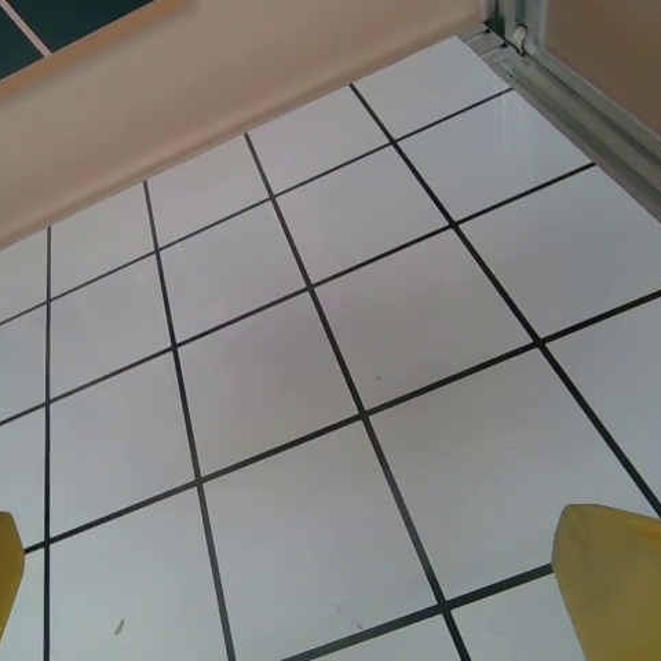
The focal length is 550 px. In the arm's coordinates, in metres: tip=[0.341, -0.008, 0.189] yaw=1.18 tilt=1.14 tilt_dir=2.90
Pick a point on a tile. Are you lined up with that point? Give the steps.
Tile: at (318, 561)
Where the gripper would land, going straight down: below the picture
Gap right in the picture ≈ -0.042 m
Gap up in the picture ≈ 0.044 m
Picture right, in the arm's axes = (cos(yaw), sin(yaw)) = (cos(1.18), sin(1.18)) = (0.381, 0.925)
Picture up, in the arm's axes = (-sin(yaw), cos(yaw)) = (-0.925, 0.381)
Move = gap right × picture right + gap up × picture up = -0.042 × (0.381, 0.925) + 0.044 × (-0.925, 0.381) = (-0.057, -0.022) m
New position = tip + move = (0.341, -0.008) + (-0.057, -0.022) = (0.284, -0.030) m
Length of the move = √((-0.057)² + (-0.022)²) = 0.061 m
Lined up (within 0.02 m)? 0.061 ≥ 0.02, so no
